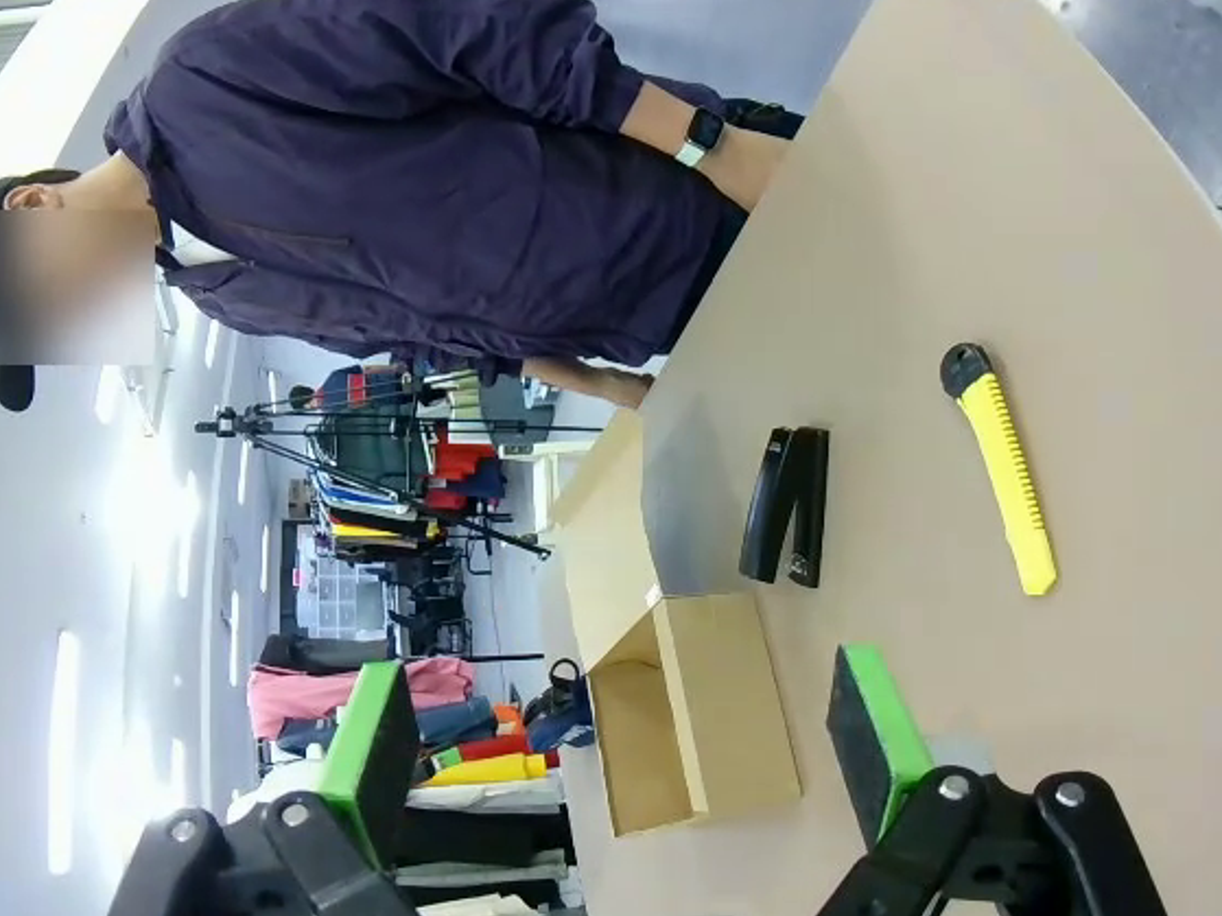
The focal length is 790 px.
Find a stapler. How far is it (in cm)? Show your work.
Position in the image: (788, 506)
Opposite edges: (750, 500), (822, 508)
Span in the image = sqrt((822 - 750)^2 + (508 - 500)^2) = 72 px
True span ≈ 5.4 cm
Distance = focal length * true span / span in the image = 790 * 5.4 / 72 = 59.2 cm
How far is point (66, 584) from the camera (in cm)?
299.8
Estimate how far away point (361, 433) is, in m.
3.82
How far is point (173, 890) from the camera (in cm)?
8.3
